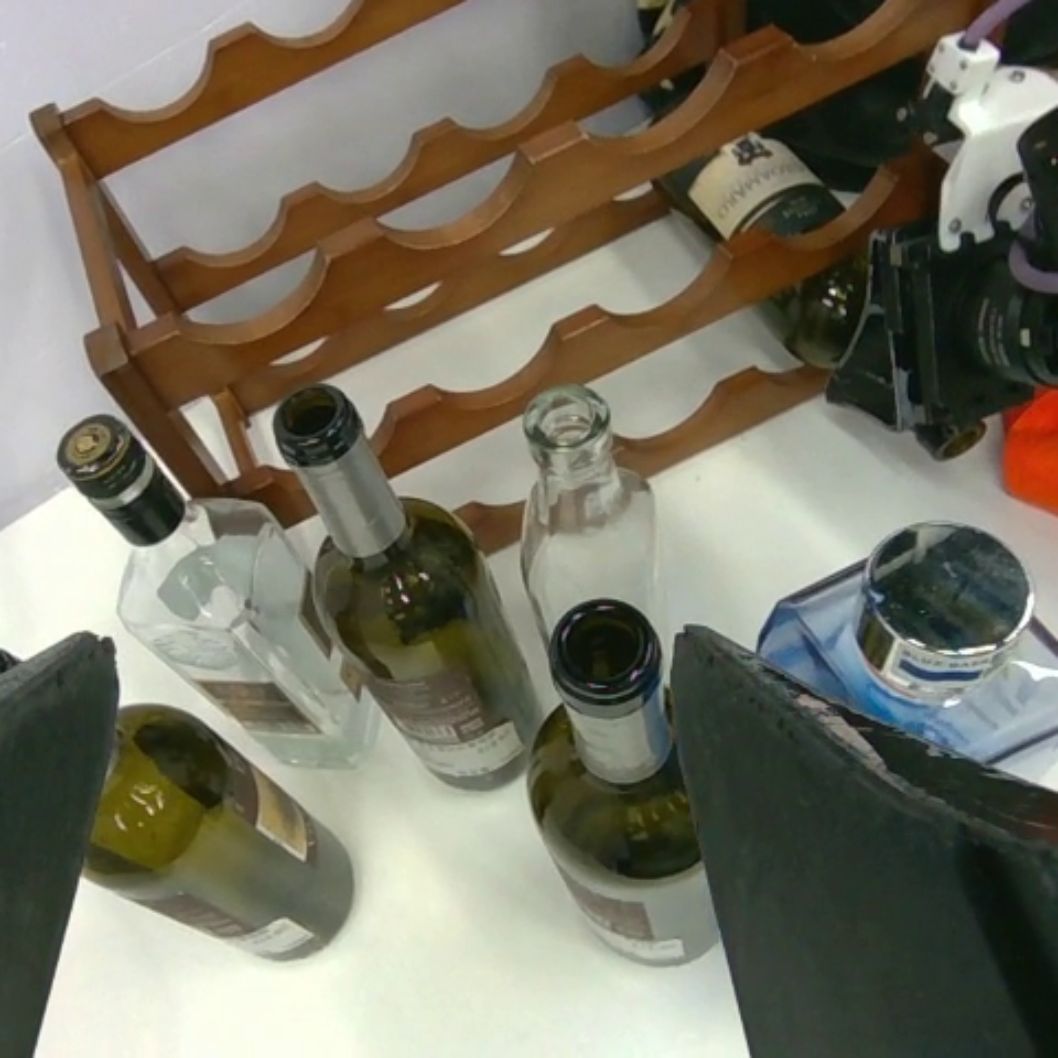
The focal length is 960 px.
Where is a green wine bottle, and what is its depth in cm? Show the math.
Location: (411, 600)
Opposite edges: (332, 627), (475, 544)
Size in pixels = √((475 − 332)² + (627 − 544)²) = 165 px
True size ≈ 6.8 cm
Depth = focal length × true size ÷ size in pixels = 960 × 6.8 ÷ 165 = 39.6 cm
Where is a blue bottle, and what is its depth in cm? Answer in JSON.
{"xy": [915, 640], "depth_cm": 20.5}
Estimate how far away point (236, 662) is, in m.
0.432
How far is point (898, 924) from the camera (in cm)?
8.1
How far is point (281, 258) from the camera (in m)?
0.618
